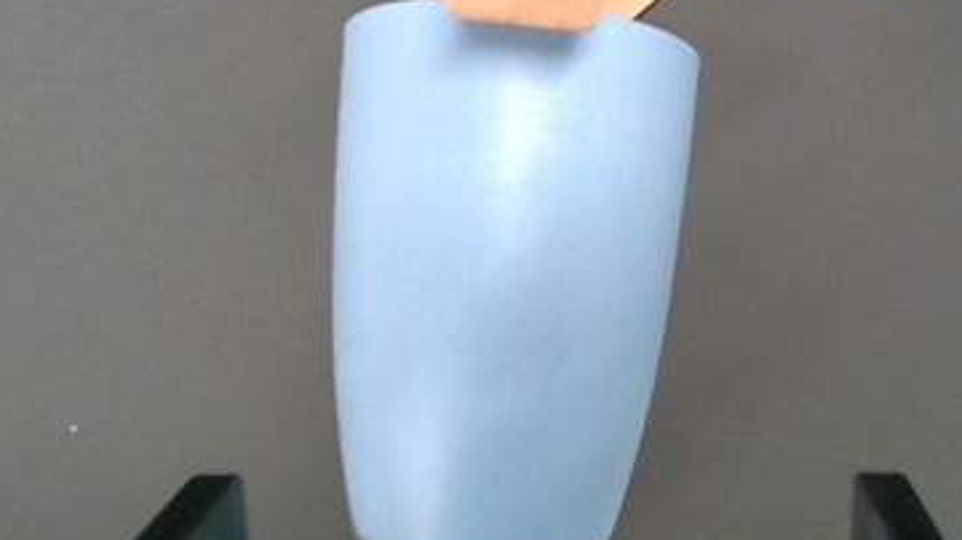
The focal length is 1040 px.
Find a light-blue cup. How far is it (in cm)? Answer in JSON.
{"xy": [511, 156], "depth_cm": 19.4}
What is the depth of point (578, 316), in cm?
20.0
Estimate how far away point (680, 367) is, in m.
0.572
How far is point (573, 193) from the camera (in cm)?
19.7
